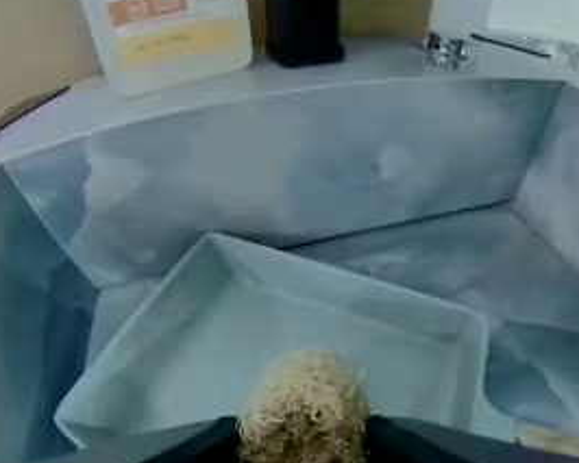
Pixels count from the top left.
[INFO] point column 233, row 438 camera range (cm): 8.1
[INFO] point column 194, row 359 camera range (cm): 20.6
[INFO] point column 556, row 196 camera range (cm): 24.5
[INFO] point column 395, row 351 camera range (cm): 19.9
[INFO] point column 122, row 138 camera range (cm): 17.8
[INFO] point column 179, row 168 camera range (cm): 20.2
